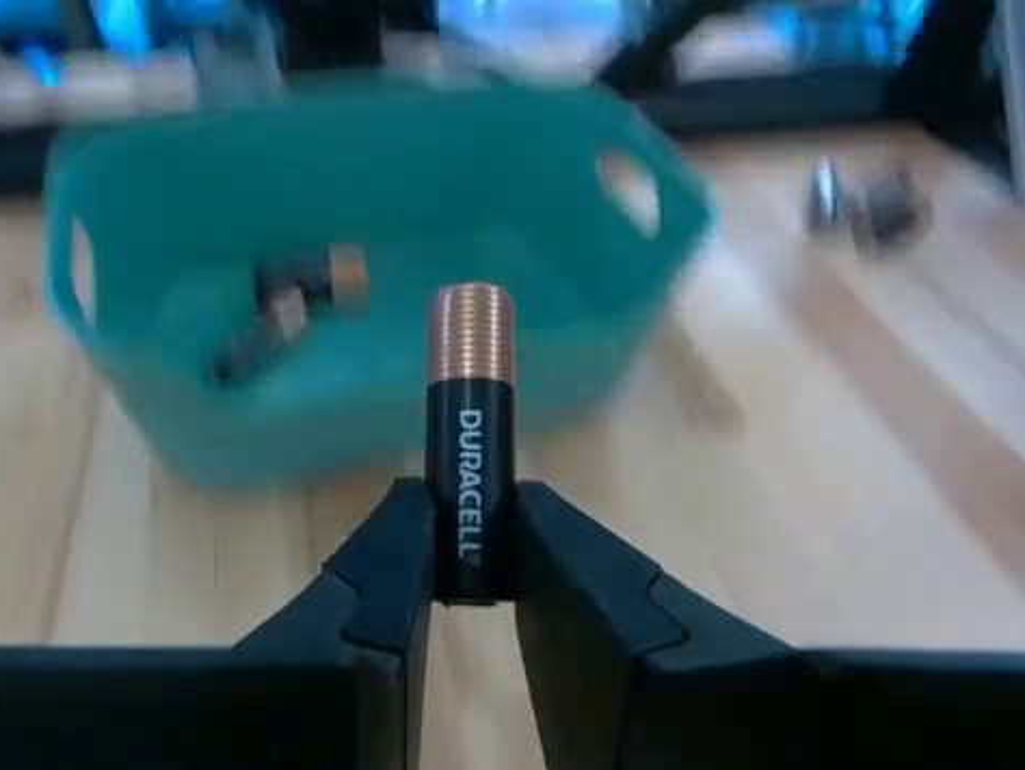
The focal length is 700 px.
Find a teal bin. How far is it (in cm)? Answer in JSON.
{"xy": [435, 174], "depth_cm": 31.5}
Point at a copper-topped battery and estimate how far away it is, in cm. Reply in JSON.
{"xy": [474, 310], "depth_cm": 11.8}
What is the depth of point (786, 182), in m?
0.395
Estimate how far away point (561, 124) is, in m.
0.292
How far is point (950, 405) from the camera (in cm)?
27.3
